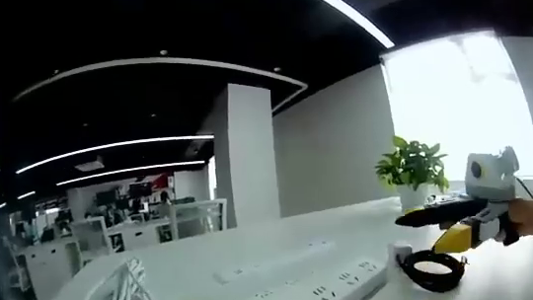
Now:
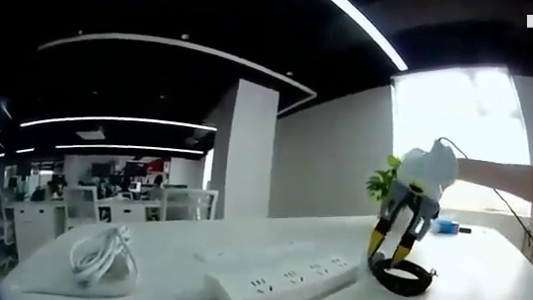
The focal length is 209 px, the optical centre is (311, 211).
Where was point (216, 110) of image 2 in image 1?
[209, 117]
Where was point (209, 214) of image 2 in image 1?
[221, 223]
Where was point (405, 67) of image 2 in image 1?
[391, 44]
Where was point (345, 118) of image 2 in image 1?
[341, 105]
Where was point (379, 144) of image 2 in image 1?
[378, 126]
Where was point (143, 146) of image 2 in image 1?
[144, 166]
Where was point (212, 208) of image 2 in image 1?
[223, 217]
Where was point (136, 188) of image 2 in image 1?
[144, 209]
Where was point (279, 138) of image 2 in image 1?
[278, 135]
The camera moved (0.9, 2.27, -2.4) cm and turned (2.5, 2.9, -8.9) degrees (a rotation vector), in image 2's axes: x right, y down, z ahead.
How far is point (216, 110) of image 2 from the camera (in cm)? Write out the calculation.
Match in image 1: (209, 117)
Lens distortion: too large to triangulate
Depth by eye ≈ 283.1 cm
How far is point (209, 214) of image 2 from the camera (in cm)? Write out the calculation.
Match in image 1: (221, 223)
Lens distortion: too large to triangulate
Depth by eye ≈ 143.5 cm
